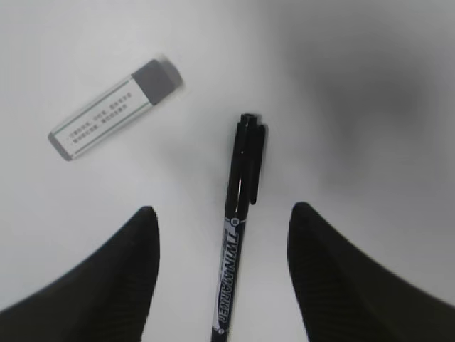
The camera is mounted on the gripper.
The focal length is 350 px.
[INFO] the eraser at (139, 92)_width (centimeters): 1.6
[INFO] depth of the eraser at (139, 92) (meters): 0.148
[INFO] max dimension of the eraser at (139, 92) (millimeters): 61
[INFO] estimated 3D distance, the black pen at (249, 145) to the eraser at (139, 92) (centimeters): 5.2
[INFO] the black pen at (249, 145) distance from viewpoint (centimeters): 15.4
